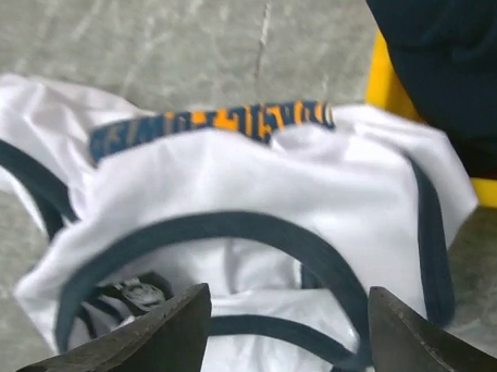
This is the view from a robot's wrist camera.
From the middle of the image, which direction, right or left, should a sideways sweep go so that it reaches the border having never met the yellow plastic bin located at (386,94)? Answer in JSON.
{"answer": "left"}

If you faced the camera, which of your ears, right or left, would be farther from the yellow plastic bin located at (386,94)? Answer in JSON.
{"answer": "right"}

